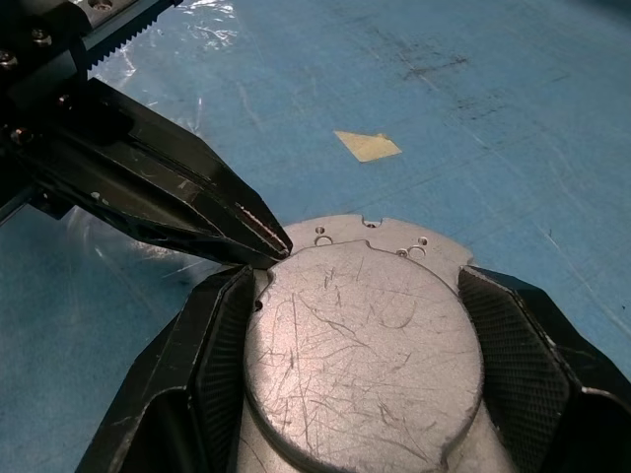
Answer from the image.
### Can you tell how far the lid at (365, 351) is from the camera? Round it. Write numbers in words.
three inches

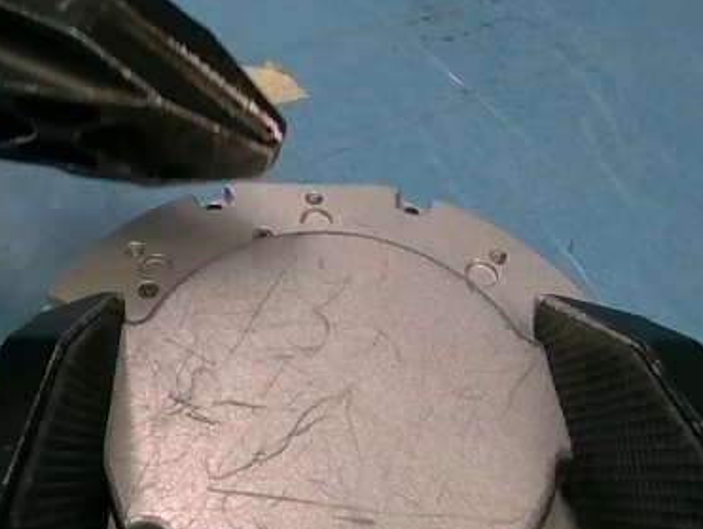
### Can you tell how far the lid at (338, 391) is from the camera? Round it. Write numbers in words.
four inches

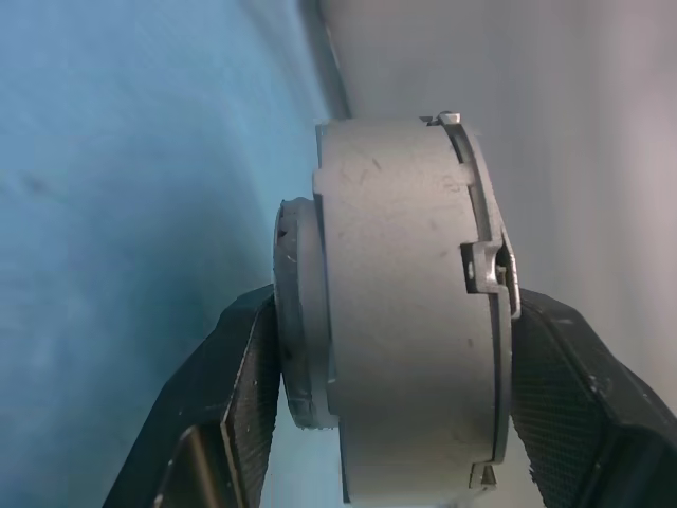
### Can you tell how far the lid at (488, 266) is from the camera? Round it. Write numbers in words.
three inches

